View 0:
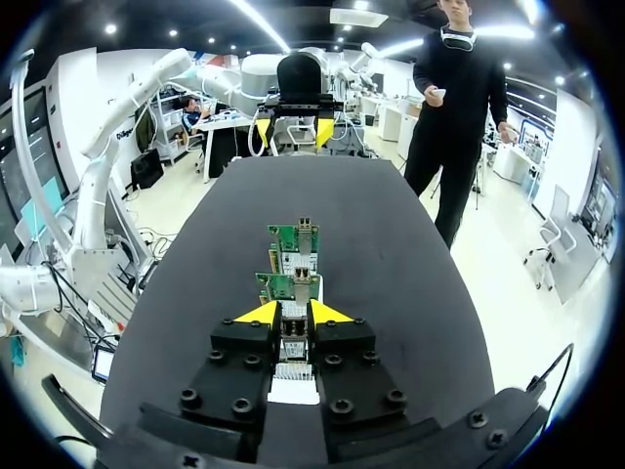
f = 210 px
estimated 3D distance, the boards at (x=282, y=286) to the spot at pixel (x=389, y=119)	4.12 m
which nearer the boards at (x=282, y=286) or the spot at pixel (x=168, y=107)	The boards at (x=282, y=286)
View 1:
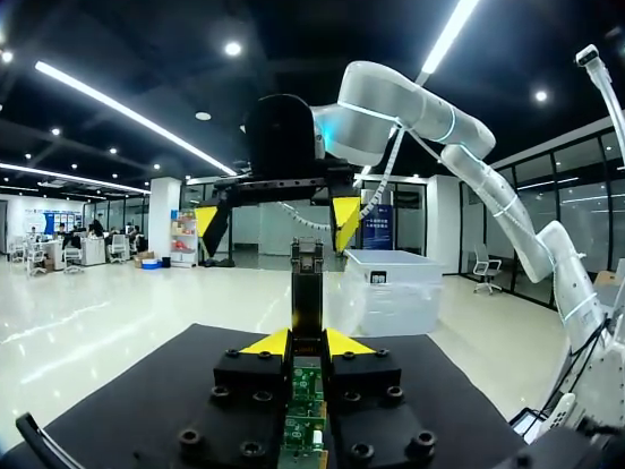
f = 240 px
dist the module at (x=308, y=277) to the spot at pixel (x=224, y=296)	3.76 m
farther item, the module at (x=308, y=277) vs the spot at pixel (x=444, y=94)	The spot at pixel (x=444, y=94)
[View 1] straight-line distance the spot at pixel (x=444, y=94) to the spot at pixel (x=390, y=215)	3.22 m
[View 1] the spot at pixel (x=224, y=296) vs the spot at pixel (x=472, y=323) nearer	The spot at pixel (x=472, y=323)
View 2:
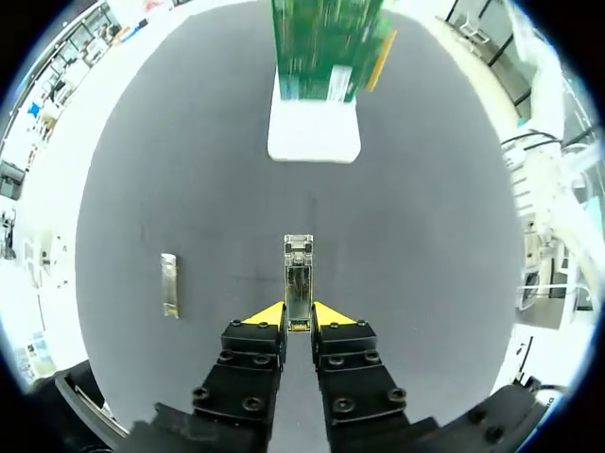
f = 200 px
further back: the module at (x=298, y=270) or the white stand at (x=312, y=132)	The white stand
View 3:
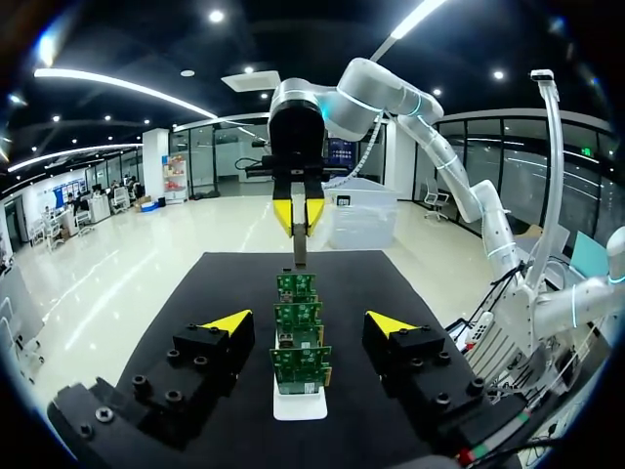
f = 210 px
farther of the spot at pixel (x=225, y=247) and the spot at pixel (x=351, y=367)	The spot at pixel (x=225, y=247)
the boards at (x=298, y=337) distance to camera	0.28 m
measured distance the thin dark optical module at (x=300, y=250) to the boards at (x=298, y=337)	0.15 m
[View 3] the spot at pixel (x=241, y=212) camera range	4.20 m
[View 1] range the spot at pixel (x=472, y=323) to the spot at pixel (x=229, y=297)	3.53 m
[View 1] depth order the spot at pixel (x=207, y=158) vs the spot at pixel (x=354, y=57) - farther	The spot at pixel (x=207, y=158)
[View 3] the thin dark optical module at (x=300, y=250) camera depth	0.23 m
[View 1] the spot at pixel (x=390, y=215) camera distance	5.16 m
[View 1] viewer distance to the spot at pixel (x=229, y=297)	3.45 m
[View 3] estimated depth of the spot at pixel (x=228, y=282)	0.55 m
